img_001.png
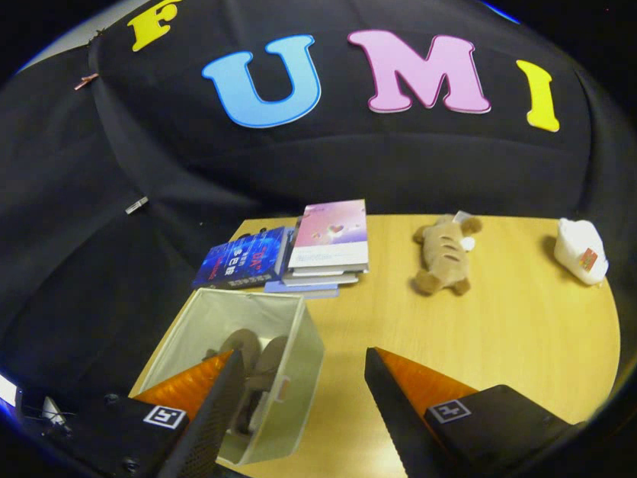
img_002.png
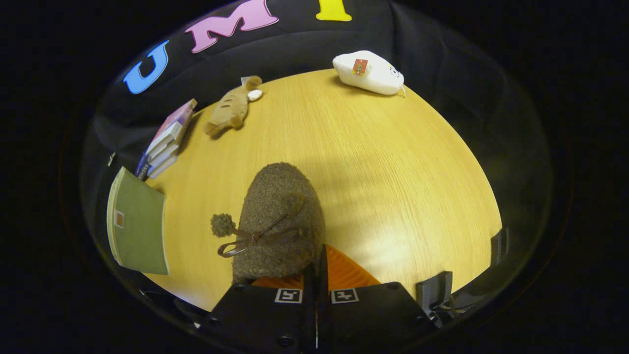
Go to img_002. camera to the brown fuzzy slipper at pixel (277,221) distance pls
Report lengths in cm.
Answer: 11.7
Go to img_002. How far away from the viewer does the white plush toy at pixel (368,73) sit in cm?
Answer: 24.1
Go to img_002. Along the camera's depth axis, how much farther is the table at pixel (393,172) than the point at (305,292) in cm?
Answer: 15.0
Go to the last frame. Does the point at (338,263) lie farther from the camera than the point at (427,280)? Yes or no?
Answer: No
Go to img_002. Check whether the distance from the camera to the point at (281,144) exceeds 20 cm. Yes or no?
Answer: Yes
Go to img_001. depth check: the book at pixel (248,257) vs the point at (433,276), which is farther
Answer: book at pixel (248,257)
